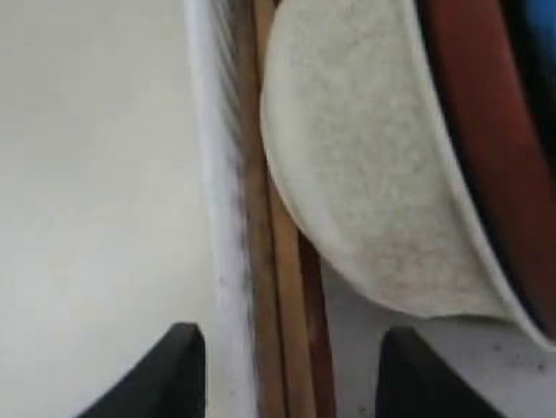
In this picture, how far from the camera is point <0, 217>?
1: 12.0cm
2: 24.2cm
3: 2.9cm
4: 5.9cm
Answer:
2
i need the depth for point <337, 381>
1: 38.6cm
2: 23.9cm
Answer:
2
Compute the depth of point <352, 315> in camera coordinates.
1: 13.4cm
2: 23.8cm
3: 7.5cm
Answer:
2
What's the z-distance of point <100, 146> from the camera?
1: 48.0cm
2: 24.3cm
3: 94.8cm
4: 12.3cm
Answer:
2
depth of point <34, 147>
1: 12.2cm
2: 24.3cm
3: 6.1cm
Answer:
2
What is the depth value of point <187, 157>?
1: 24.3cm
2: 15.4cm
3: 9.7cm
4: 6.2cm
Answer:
1
